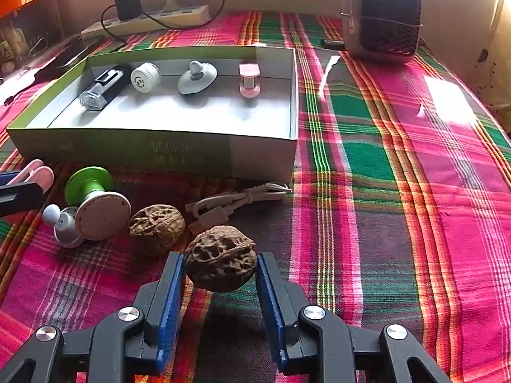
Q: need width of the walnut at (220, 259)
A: The walnut at (220, 259): about 1.2 inches.
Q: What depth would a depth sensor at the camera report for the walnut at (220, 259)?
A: Looks like 4.3 inches.
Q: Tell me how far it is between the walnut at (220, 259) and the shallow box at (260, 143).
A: The distance is about 2.9 inches.
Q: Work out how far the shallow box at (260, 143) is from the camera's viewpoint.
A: Depth: 6.0 inches.
